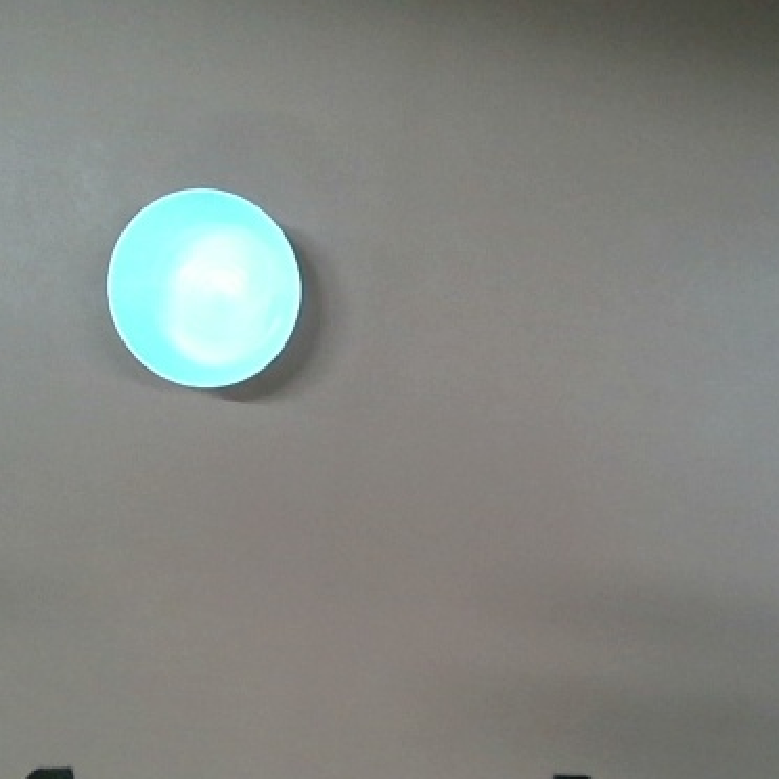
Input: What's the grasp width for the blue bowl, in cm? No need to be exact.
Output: 12
